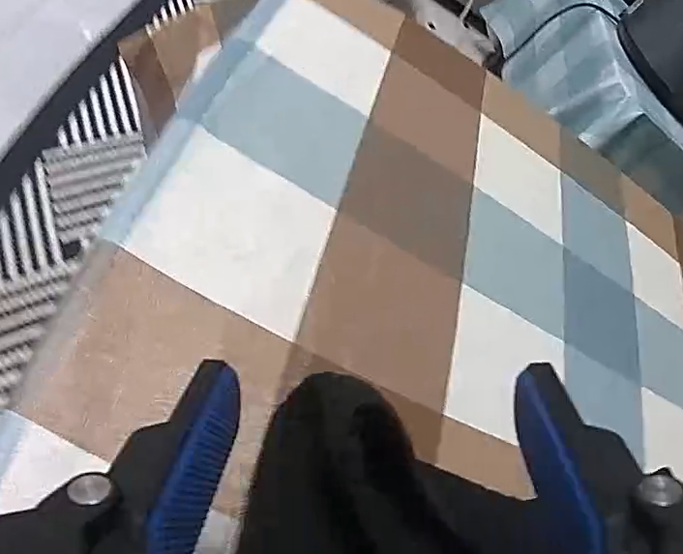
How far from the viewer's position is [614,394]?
302mm

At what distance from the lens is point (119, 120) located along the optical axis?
82.8cm

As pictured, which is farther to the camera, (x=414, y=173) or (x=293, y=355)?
(x=414, y=173)

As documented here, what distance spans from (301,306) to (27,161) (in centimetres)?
66.3

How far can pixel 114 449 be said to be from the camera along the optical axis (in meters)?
0.169

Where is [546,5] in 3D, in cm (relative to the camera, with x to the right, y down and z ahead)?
(44.5, -58.9, 114.4)

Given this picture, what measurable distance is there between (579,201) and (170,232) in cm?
28.0

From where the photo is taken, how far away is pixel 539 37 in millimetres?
1124

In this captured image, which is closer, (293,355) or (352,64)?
(293,355)

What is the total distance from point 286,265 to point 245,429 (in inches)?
2.74

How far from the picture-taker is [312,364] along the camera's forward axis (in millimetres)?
219

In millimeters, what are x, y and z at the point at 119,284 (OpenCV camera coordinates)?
(-76, 4, 195)

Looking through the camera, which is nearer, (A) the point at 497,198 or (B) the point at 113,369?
(B) the point at 113,369

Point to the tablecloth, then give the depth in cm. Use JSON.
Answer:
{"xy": [395, 231], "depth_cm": 27.3}

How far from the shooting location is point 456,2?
137.5 cm

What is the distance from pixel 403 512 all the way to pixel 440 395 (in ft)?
0.294

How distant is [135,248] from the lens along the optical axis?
20.4 cm

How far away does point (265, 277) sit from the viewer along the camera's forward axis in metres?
0.227
